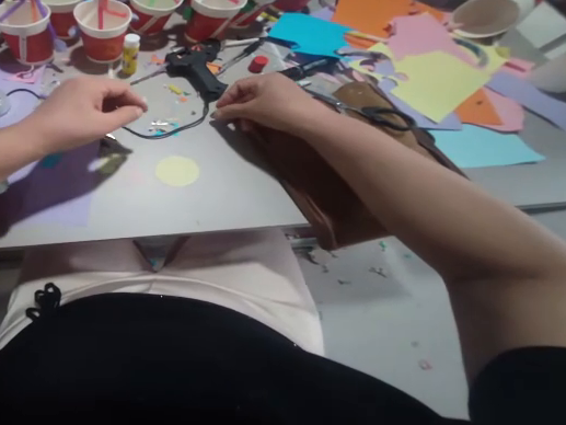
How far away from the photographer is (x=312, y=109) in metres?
0.360

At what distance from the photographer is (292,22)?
518mm

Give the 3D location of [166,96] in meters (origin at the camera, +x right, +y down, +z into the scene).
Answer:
(-0.130, -0.190, 0.411)

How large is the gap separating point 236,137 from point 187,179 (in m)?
0.093

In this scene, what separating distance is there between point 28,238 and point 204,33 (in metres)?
0.420

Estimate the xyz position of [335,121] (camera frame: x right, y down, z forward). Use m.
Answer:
(0.048, -0.111, 0.359)

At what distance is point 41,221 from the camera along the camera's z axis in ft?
1.036

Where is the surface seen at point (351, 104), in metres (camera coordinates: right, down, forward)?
(0.078, -0.164, 0.452)

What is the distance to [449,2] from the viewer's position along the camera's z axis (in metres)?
0.646

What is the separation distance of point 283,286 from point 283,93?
1.136ft

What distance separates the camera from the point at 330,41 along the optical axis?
0.527 metres

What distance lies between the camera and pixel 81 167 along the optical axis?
34.2 centimetres

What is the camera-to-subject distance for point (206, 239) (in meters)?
0.624

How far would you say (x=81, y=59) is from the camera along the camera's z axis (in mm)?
378

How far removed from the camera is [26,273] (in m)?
0.444
